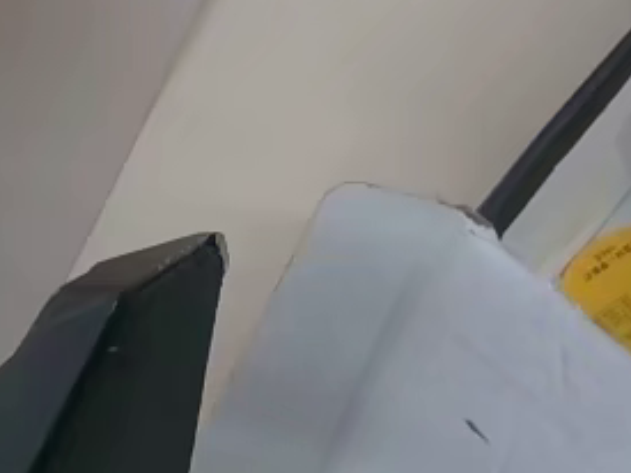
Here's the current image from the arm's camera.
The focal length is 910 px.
Input: The point at 212,148 or the point at 276,329, farther from camera?
Output: The point at 212,148
Input: From where this photo was taken, how far away is the point at 343,154? Measure in mm. Roughly is fine.
Output: 287 mm
Input: Q: distance between the point at 203,86 and the point at 212,148? Measure in mm. Roughly is fine.
Output: 26 mm
